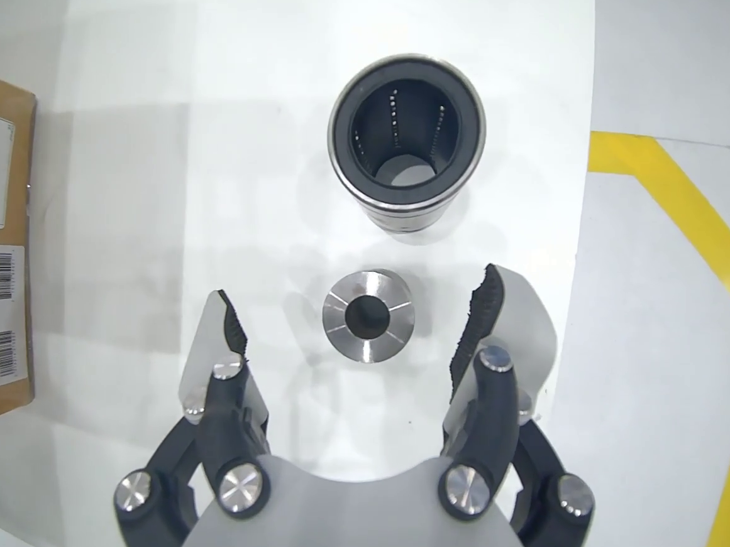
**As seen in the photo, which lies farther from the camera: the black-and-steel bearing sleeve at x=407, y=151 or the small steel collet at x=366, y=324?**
black-and-steel bearing sleeve

